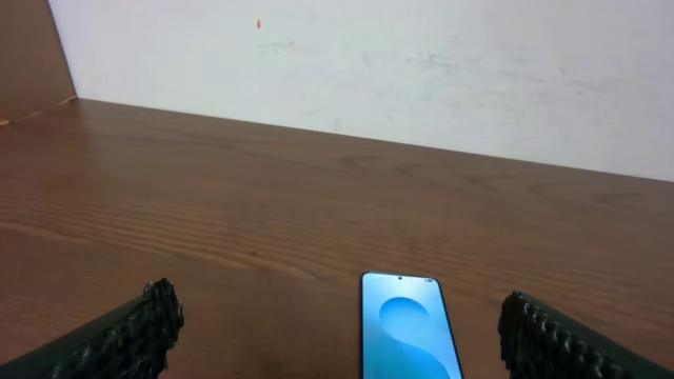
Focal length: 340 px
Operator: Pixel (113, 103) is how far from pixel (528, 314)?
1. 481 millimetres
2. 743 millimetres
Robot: 2. 743 millimetres
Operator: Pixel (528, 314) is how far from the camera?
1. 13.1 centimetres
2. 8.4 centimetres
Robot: 2. 8.4 centimetres
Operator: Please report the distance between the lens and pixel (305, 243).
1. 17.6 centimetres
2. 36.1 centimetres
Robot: 2. 36.1 centimetres
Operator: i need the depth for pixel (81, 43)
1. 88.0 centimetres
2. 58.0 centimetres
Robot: 2. 58.0 centimetres
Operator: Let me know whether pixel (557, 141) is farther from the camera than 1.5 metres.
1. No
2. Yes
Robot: 1. No
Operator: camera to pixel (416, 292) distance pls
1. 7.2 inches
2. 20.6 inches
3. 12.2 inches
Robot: 3. 12.2 inches
